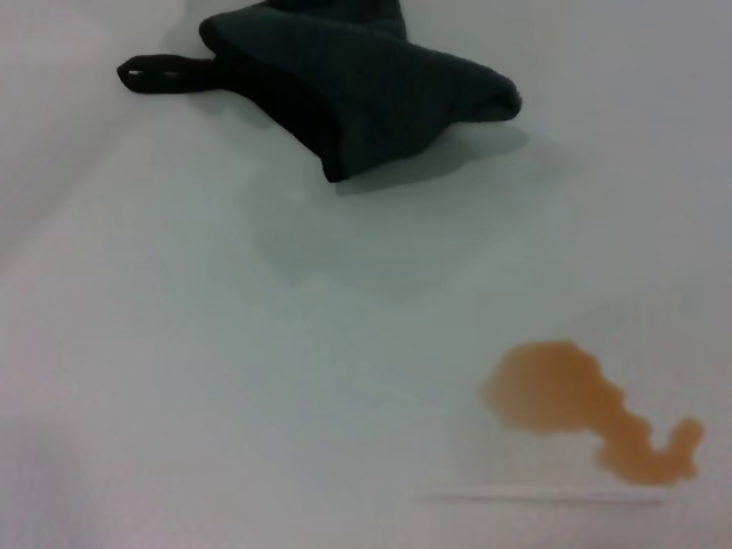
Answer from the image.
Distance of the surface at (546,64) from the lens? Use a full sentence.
From where the picture was taken, the surface at (546,64) is about 30.4 cm away.

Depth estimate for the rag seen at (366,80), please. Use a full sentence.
Measured from the camera, the rag seen at (366,80) is 26.4 cm away.

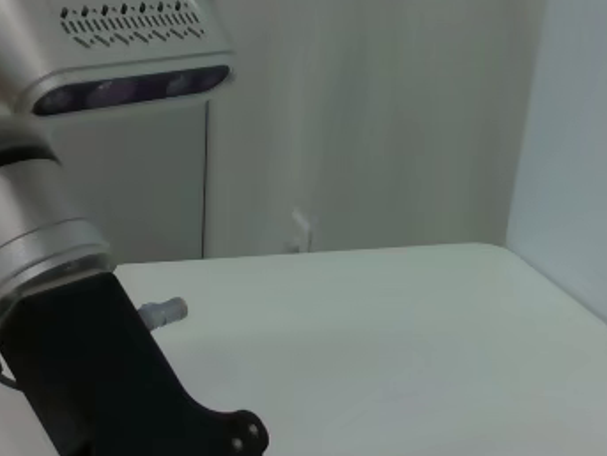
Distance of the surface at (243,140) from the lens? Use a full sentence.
From where the picture was taken, the surface at (243,140) is about 171.5 cm away.

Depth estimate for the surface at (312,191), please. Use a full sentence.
Measured from the camera, the surface at (312,191) is 149.8 cm away.

